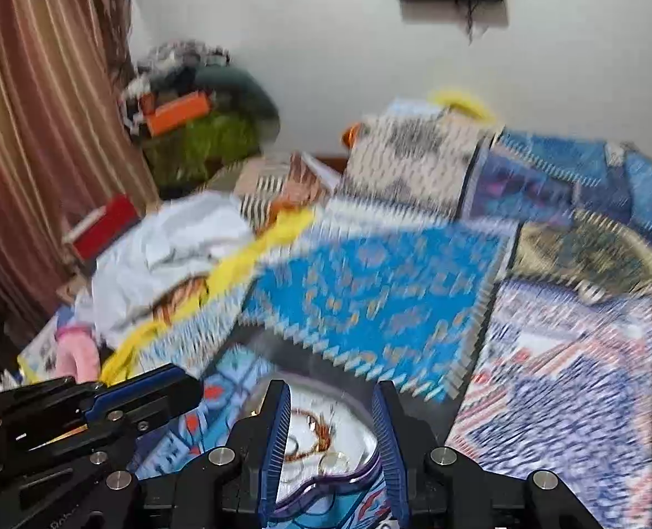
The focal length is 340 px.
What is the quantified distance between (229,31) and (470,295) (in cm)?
179.0

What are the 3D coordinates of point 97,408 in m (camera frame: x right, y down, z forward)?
(-0.104, 0.061, 0.119)

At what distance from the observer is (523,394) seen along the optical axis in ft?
0.653

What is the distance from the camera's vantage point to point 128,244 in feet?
2.536

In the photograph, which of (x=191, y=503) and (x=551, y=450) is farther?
(x=551, y=450)

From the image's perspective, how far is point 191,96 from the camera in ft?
4.258

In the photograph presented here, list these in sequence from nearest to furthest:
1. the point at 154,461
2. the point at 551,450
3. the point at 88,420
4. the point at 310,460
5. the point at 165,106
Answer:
the point at 88,420 < the point at 551,450 < the point at 310,460 < the point at 154,461 < the point at 165,106

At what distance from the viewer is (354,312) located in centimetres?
30.9

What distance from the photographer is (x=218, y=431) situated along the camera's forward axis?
0.237 m

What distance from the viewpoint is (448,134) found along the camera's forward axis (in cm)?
57.3

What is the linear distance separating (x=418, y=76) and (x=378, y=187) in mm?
978

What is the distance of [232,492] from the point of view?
2.50 inches

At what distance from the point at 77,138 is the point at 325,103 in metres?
1.265

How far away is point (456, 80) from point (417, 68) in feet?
0.549

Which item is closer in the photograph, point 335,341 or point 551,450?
point 551,450

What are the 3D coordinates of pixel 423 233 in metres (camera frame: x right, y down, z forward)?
(0.117, -0.039, 0.402)

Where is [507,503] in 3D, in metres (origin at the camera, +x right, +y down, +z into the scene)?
(0.043, 0.054, 0.057)

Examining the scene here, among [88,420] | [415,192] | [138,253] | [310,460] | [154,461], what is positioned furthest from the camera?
[138,253]

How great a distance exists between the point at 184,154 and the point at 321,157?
2.586 feet

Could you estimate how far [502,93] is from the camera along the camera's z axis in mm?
1117

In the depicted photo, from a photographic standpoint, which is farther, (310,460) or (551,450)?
(310,460)

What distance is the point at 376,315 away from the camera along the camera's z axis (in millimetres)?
301

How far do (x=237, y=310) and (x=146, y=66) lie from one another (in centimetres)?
171.6
